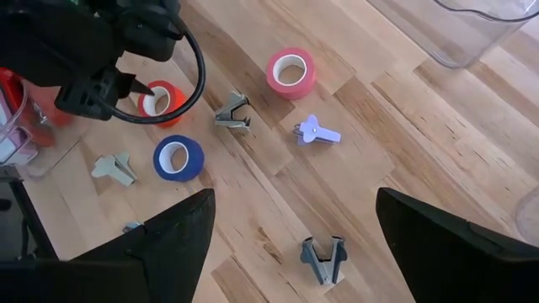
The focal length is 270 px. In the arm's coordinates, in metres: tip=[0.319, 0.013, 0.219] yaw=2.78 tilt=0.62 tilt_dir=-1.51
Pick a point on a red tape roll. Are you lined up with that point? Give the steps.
Red tape roll: pixel (292, 55)
Going straight down, the gripper lands at: (338, 204)
Error right in the image ≈ -0.047 m
Error up in the image ≈ 0.187 m
Image right, in the arm's axes = (cos(yaw), sin(yaw)) = (cos(2.78), sin(2.78)) = (-0.935, 0.354)
Image up, in the arm's axes = (-sin(yaw), cos(yaw)) = (-0.354, -0.935)
Move = error right * image right + error up * image up = -0.047 * (-0.935, 0.354) + 0.187 * (-0.354, -0.935) = (-0.022, -0.191) m
Goal = tip + move = (0.319, 0.013) + (-0.022, -0.191) = (0.297, -0.178) m
Length of the move = sqrt((-0.022)^2 + (-0.191)^2) = 0.192 m
Lined up (within 0.02 m)? 0.192 >= 0.02, so no
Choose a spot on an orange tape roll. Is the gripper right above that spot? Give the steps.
Orange tape roll: pixel (162, 87)
Going straight down, the gripper lands at: (338, 204)
Error right in the image ≈ -0.232 m
Error up in the image ≈ 0.160 m
Image right, in the arm's axes = (cos(yaw), sin(yaw)) = (cos(2.78), sin(2.78)) = (-0.935, 0.354)
Image up, in the arm's axes = (-sin(yaw), cos(yaw)) = (-0.354, -0.935)
Move = error right * image right + error up * image up = -0.232 * (-0.935, 0.354) + 0.160 * (-0.354, -0.935) = (0.160, -0.232) m
Goal = tip + move = (0.319, 0.013) + (0.160, -0.232) = (0.479, -0.219) m
Length of the move = sqrt(0.160^2 + (-0.232)^2) = 0.282 m
Lined up (within 0.02 m)? 0.282 >= 0.02, so no
